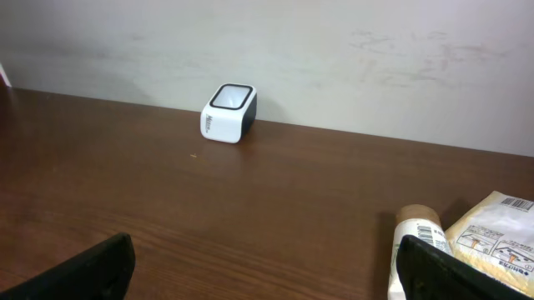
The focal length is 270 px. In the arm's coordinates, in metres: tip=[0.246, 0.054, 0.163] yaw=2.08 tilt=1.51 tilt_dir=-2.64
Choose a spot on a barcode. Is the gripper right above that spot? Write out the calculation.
Barcode: at (523, 204)
Going straight down, the gripper lands: below the picture
Offset right in the picture ≈ 0.292 m
Offset up in the picture ≈ 0.170 m
Picture right, in the arm's axes = (cos(yaw), sin(yaw)) = (cos(2.08), sin(2.08)) = (-0.487, 0.873)
Picture up, in the arm's axes = (-sin(yaw), cos(yaw)) = (-0.873, -0.487)
Move = offset right × picture right + offset up × picture up = 0.292 × (-0.487, 0.873) + 0.170 × (-0.873, -0.487) = (-0.291, 0.172) m
New position = tip + move = (0.246, 0.054) + (-0.291, 0.172) = (-0.045, 0.226) m
Distance to move = √((-0.291)² + 0.172²) = 0.338 m
Lined up (within 0.02 m)? 0.338 ≥ 0.02, so no
